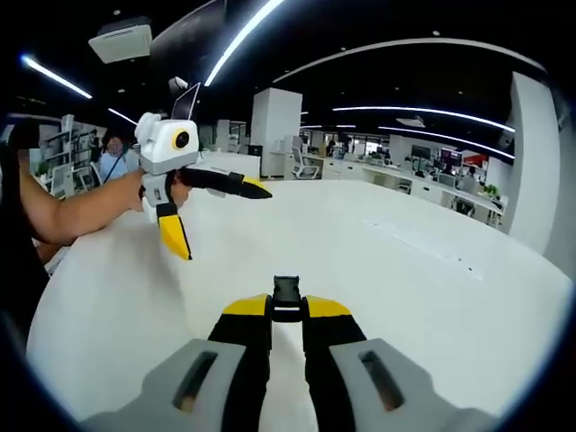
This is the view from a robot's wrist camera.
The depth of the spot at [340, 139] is 515.2 cm.
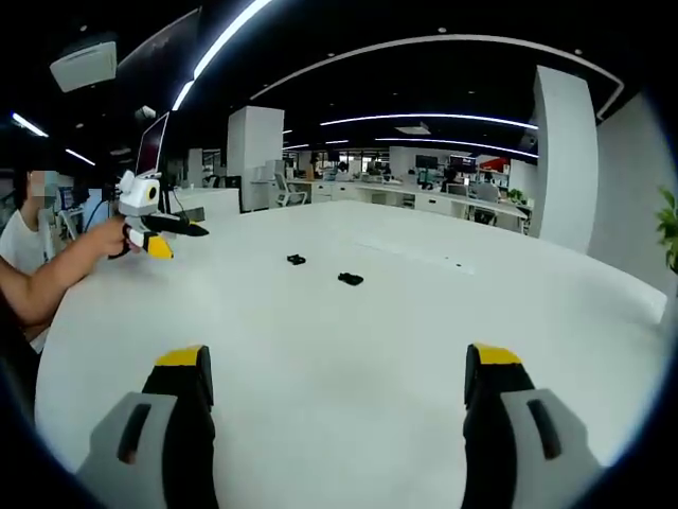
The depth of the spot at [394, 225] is 62.1 cm.
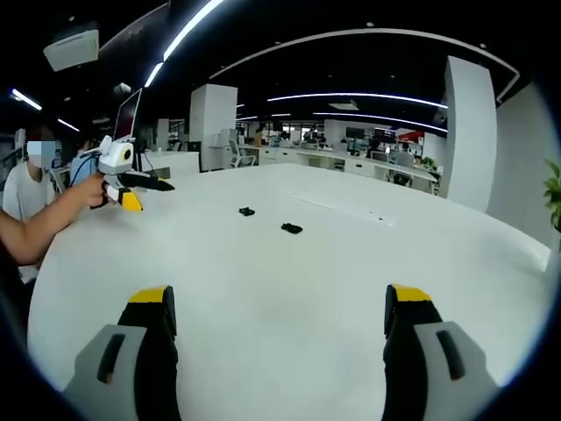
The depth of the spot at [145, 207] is 35.3 cm.
